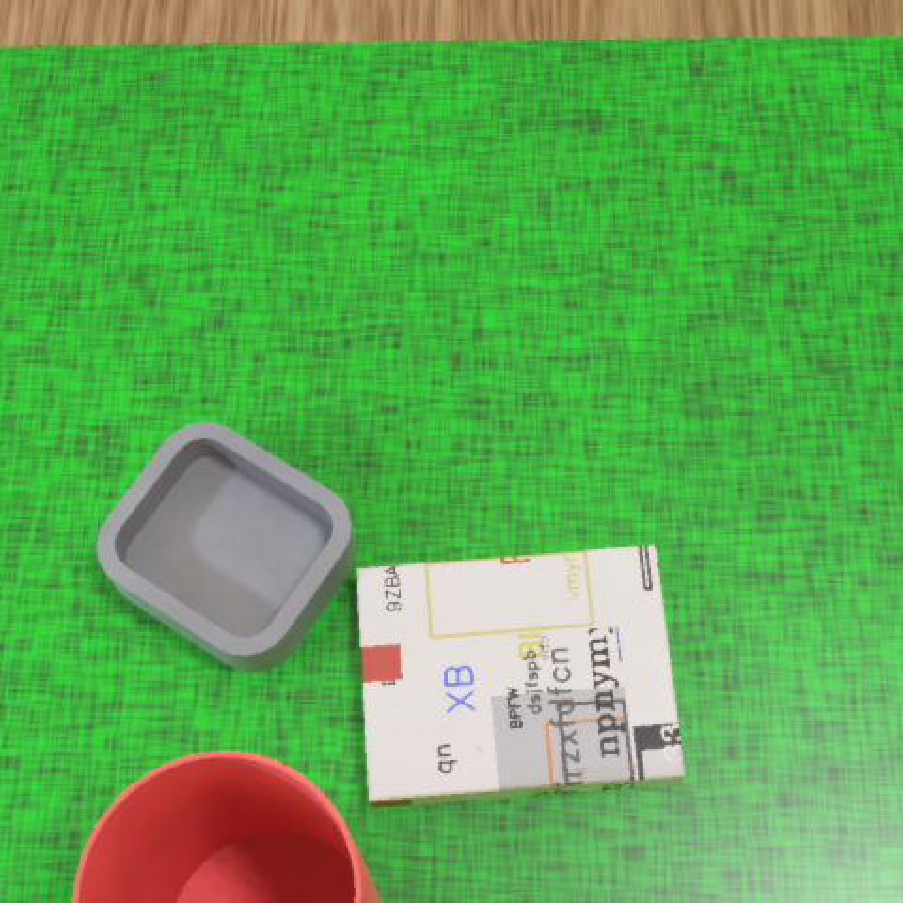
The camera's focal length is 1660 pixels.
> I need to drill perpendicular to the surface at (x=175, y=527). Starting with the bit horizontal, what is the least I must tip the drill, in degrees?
Approx. 90 degrees.
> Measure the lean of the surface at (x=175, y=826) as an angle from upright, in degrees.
Approx. 1 degree.
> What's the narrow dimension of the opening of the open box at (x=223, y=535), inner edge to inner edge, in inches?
Approx. 2.4 inches.
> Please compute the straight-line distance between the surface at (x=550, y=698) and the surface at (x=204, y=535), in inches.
Approx. 5.9 inches.
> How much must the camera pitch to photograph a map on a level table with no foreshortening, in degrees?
Approx. 22 degrees.
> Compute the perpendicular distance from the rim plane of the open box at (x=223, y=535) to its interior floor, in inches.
Approx. 0.7 inches.
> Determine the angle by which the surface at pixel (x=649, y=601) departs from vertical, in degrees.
Approx. 89 degrees.
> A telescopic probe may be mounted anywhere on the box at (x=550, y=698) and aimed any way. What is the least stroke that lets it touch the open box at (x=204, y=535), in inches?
Approx. 0.2 inches.
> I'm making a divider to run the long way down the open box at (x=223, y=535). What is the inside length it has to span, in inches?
Approx. 2.8 inches.
